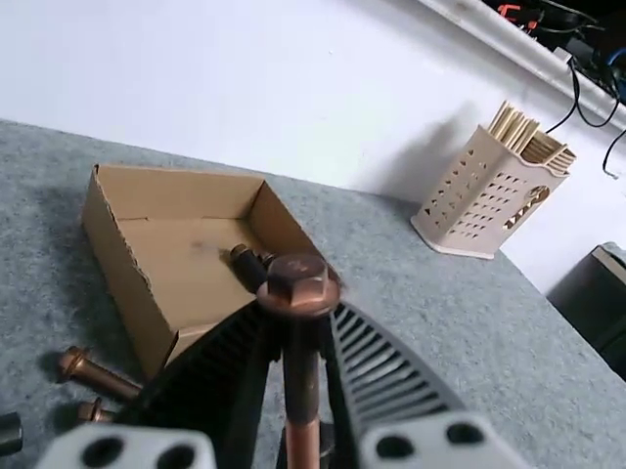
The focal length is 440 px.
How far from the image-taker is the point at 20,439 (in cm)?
19.6

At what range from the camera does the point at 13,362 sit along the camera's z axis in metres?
0.233

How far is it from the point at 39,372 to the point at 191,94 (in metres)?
0.290

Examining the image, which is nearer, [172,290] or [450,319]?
[172,290]

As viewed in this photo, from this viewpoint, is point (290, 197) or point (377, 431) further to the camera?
point (290, 197)

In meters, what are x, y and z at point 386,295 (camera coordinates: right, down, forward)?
(0.076, 0.063, 0.451)

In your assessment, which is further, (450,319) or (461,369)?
(450,319)

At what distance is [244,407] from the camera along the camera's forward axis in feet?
0.289

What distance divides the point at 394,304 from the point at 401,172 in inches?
9.71

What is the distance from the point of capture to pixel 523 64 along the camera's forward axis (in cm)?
53.7

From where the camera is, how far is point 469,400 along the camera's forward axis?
1.258 feet

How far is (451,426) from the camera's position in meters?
0.074

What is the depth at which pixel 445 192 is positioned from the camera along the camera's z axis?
58.0 centimetres

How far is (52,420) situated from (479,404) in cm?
32.5

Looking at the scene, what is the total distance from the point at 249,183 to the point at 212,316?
136 millimetres

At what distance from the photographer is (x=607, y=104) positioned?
2.087ft

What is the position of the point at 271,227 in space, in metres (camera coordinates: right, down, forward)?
(-0.038, -0.006, 0.405)

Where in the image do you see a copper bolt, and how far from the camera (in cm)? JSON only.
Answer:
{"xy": [296, 286], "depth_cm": 10.7}
